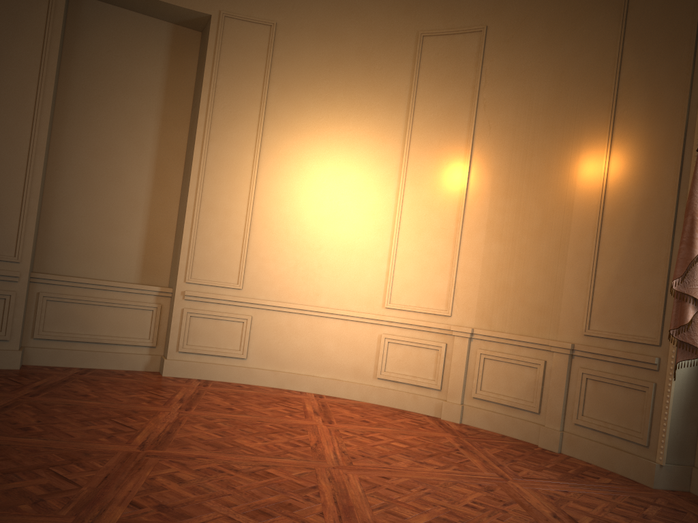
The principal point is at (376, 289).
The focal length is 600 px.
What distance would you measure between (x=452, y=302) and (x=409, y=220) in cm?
95

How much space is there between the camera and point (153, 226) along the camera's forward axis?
6.53 m

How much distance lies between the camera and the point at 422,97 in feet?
19.9

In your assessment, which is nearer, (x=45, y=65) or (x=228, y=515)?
(x=228, y=515)

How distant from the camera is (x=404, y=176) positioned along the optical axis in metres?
6.08

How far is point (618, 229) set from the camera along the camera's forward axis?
4.69 metres

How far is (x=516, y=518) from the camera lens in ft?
10.4

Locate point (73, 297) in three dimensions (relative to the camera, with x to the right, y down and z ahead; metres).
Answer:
(-2.98, 0.08, 5.93)

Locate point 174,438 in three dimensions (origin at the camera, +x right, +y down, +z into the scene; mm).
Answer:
(-1300, 955, 3877)

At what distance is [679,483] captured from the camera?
414 cm

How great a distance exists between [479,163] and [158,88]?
3537 millimetres

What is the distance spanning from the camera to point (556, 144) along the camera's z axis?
525 centimetres

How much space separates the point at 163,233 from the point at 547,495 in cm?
482

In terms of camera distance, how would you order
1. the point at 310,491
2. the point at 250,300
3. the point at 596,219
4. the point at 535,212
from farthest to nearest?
the point at 250,300, the point at 535,212, the point at 596,219, the point at 310,491

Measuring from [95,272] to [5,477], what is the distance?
380 cm

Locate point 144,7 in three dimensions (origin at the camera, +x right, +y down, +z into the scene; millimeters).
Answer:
(-2392, -2903, 6212)

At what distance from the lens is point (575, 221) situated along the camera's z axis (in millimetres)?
5025

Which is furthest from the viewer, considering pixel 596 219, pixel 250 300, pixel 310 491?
pixel 250 300

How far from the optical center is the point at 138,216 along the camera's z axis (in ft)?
21.2

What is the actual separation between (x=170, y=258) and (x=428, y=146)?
304 centimetres

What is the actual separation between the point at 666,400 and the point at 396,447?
1896 millimetres

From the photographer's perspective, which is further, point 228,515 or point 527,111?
point 527,111

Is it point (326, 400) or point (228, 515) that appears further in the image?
point (326, 400)
